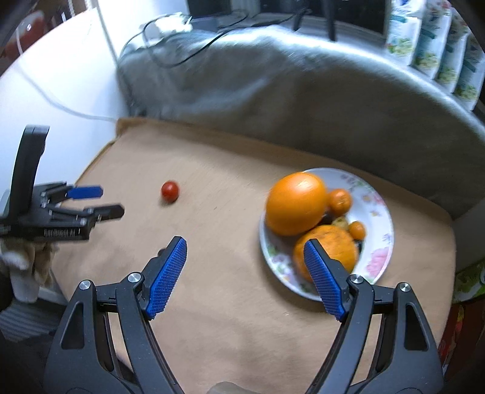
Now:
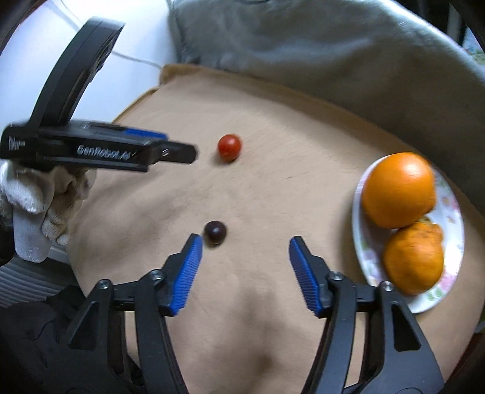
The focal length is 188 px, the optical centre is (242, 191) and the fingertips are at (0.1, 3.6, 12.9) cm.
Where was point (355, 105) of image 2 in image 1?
[268, 136]
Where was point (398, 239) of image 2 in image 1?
[298, 242]
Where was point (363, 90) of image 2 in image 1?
[269, 123]
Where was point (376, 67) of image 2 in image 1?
[276, 101]
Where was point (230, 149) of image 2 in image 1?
[170, 193]
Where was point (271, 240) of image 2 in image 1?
[204, 258]
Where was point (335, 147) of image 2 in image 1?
[253, 176]
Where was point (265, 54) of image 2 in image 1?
[190, 106]
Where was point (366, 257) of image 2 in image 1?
[276, 260]
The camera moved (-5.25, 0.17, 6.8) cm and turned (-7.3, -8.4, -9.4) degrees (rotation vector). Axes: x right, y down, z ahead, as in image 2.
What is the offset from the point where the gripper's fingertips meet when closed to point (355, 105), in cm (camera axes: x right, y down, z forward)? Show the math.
Match in image 1: (268, 136)
Lens distortion: too large to triangulate
Estimated depth: about 19.6 cm
Right of the camera: about 15.0 cm
Down from the camera: about -11.4 cm
From the fingertips = (right, down, depth) - fingertips = (15.0, -11.4, 19.6) - (0.1, 3.6, 12.9) = (14.9, -15.0, 6.7) cm
Is that point where the fingertips would close? no
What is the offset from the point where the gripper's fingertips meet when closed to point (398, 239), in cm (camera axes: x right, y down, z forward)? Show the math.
Match in image 1: (298, 242)
Lens distortion: too large to triangulate
Estimated depth: about 11.2 cm
Right of the camera: about 13.0 cm
Down from the camera: about 4.0 cm
From the fingertips = (right, down, depth) - fingertips = (13.0, 4.0, 11.2) - (0.1, 3.6, 12.9) = (12.9, 0.4, -1.7) cm
Is that point where the fingertips would close? no
